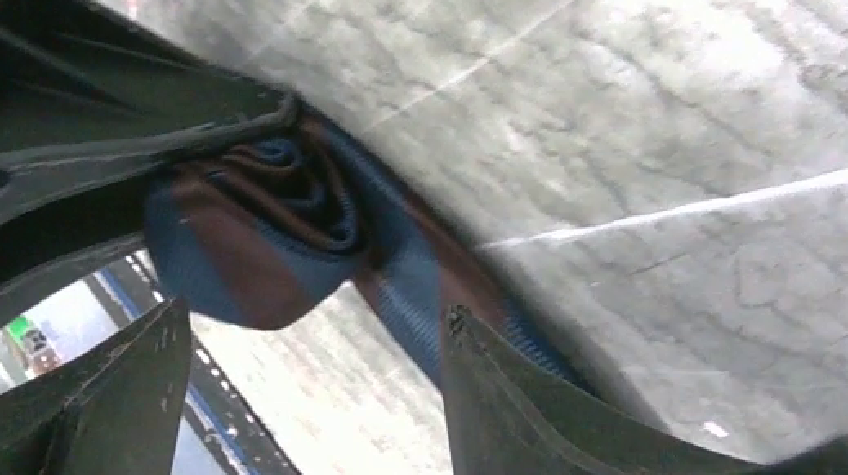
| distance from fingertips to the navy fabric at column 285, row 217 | 0.039 m |
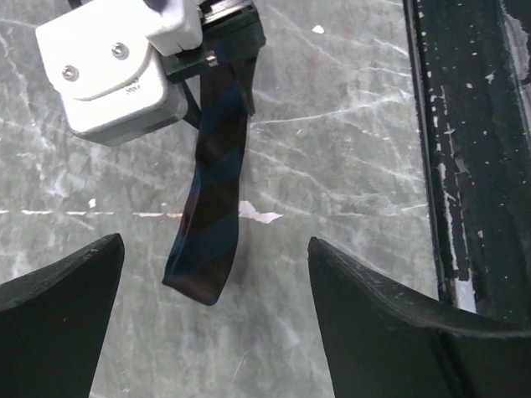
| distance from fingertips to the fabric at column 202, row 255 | 0.074 m |
